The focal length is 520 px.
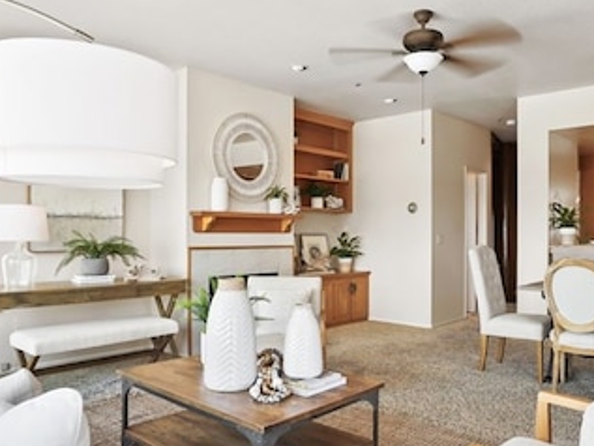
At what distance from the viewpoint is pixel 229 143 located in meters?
5.26

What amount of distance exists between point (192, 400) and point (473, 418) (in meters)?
1.81

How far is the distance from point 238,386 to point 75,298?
224cm

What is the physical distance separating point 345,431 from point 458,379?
5.24 feet

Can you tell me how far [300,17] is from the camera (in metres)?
3.71

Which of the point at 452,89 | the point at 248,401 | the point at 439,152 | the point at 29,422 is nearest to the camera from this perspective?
the point at 29,422

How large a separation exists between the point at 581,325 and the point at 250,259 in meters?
3.22

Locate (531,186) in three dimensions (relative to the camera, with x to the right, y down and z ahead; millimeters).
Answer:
(2503, -381, 5429)

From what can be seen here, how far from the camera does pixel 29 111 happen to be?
4.74ft

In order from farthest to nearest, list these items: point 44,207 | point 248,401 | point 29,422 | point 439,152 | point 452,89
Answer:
point 439,152 > point 452,89 > point 44,207 > point 248,401 > point 29,422

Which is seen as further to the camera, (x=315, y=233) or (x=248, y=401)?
(x=315, y=233)

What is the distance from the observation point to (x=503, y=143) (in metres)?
8.35

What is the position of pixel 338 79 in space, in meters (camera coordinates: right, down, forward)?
(0.42, -1.38, 5.12)

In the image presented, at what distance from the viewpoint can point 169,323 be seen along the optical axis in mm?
4397

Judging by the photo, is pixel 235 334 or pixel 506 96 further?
pixel 506 96

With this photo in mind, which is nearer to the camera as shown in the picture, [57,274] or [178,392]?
[178,392]

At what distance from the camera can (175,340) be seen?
4922mm

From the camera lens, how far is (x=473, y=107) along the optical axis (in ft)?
20.1

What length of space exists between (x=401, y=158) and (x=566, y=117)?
1962mm

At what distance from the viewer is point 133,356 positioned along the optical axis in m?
4.81

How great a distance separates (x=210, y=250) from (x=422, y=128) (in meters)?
2.98

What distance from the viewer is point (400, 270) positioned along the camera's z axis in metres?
6.49

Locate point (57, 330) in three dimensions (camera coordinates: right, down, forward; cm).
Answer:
(-171, 78, 388)
